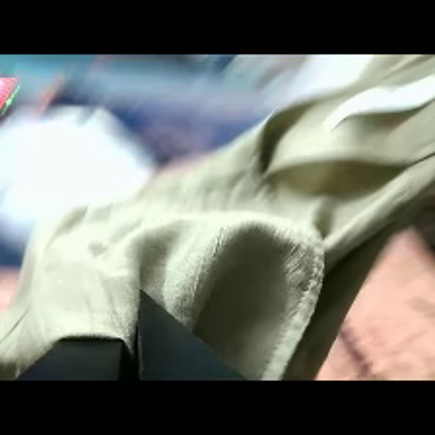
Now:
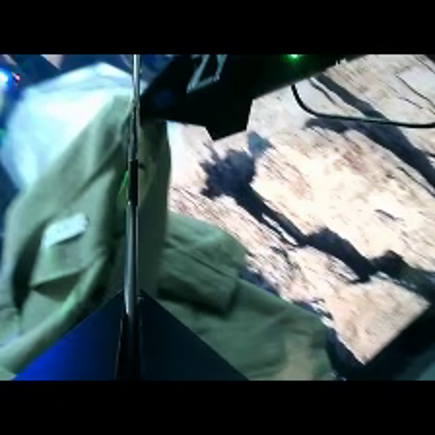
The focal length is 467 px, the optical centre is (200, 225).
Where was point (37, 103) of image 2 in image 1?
[25, 137]
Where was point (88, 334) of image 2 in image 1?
on the gripper
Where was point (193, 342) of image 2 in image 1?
on the gripper
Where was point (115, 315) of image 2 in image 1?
on the gripper
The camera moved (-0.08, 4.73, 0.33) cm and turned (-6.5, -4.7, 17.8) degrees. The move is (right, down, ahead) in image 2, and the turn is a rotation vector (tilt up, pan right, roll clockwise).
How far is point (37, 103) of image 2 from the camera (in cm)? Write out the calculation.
Same point in image 1: (25, 137)
Lens distortion: small
Without the rotation = (25, 137) rotated by (6.5, 4.7, -17.8) degrees = (38, 137)
Parallax in y = 137 − 103 = 34 px
Pixels from centre = 137 − 225 = -88 px
Depth = (focal length × move down − pixels from centre × move ahead) ÷ parallax = (467 × 4.73 − (-88) × 0.33) ÷ 34 = (2208.91 − (-29.04)) ÷ 34 = 2237.95 ÷ 34 = 65.8 cm
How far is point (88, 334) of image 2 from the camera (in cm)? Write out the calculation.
Same point in image 1: it moves with the camera, so can't triangulate
Depth ≈ 12.1 cm
